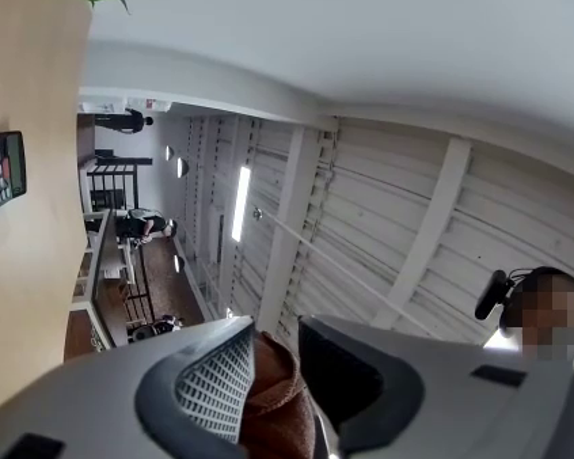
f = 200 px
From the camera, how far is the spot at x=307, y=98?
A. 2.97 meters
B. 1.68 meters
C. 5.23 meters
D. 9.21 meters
B.
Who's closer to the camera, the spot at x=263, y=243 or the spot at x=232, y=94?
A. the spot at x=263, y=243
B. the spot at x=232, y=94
B.
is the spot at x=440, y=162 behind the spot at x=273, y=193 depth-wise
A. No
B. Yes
A.
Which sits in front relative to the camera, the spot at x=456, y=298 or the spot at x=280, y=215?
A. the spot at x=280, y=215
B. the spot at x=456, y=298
B.
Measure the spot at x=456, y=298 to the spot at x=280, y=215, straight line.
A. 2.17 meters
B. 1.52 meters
A.
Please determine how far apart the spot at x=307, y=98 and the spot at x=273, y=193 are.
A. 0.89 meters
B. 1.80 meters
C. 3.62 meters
B.
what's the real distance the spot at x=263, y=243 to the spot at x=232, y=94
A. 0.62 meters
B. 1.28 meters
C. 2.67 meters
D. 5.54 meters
C.
